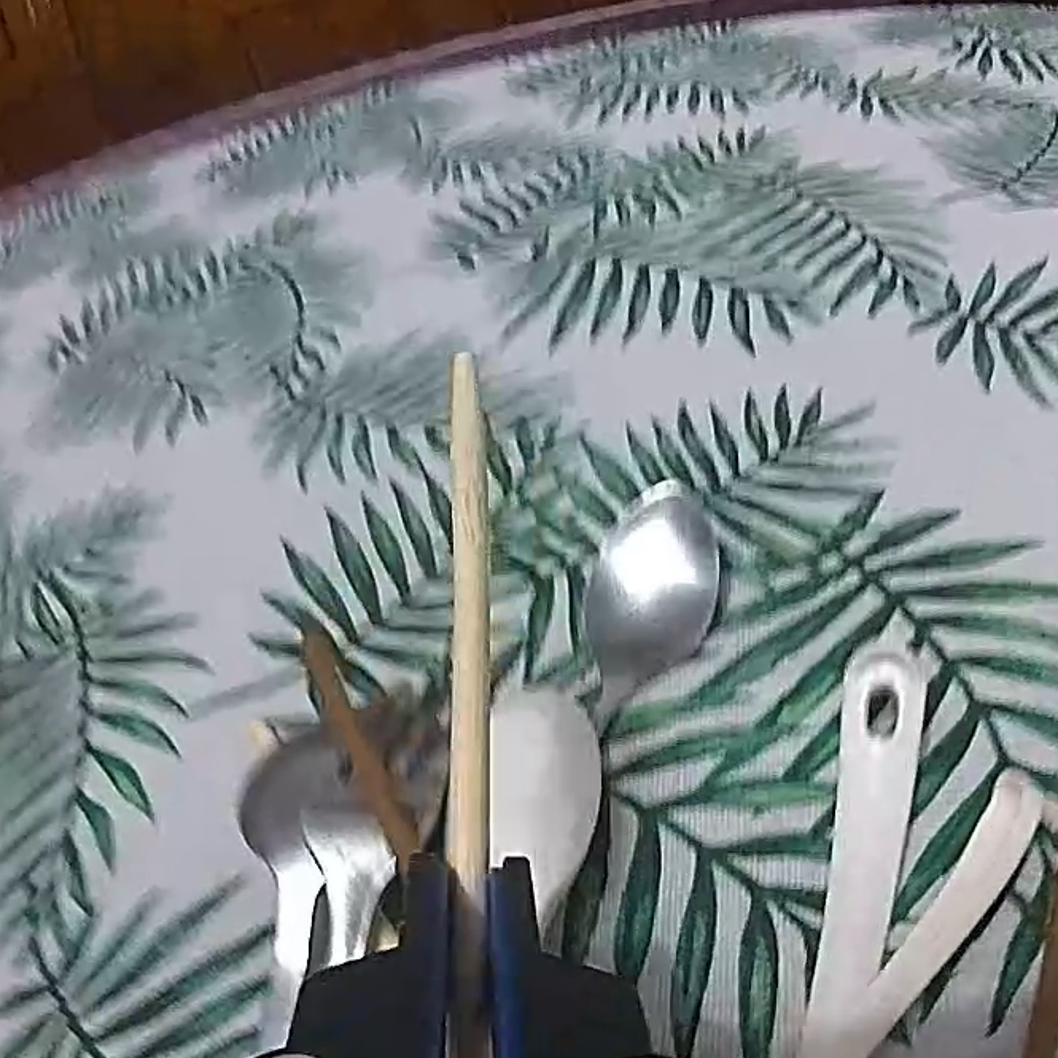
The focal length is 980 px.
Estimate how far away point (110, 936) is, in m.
0.199
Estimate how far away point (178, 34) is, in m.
1.144
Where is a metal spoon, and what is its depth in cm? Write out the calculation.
Pixel: (653, 591)
Edge pixels: (612, 716), (687, 490)
Span in the image = √((687 - 612)² + (716 - 490)²) = 238 px
Physical span ≈ 5.1 cm
Distance = focal length × physical span / span in the image = 980 × 5.1 / 238 = 21.0 cm
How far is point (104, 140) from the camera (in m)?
1.268
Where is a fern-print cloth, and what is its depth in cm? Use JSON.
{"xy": [928, 290], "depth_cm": 26.1}
